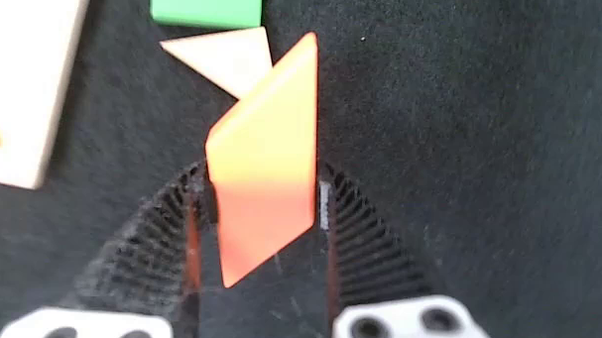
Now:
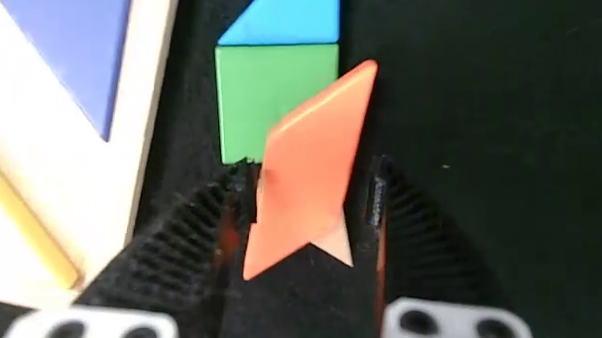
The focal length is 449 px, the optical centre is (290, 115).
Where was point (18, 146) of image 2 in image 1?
out of view
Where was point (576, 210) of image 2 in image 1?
[479, 87]
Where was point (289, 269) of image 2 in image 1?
hidden
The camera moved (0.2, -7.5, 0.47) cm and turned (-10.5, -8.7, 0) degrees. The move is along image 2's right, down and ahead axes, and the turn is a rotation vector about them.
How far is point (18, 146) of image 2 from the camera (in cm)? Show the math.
Match in image 1: out of view, so can't triangulate
Depth ≈ 14.5 cm
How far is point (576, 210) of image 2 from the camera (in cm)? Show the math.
Match in image 1: (479, 87)
Lens distortion: small
With the camera's turn undone = (479, 87) rotated by (10.5, 8.7, 0) degrees = (573, -4)
Shift in y = -4 - 210 = -214 px
Pixels from centre = -4 - 115 = -119 px
Depth = (focal length × move down - pixels from centre × move ahead) / shift = (449 × (-7.5) - (-119) × 0.47) / (-214) = (-3367.5 - (-55.93)) / (-214) = -3311.57 / (-214) = 15.5 cm
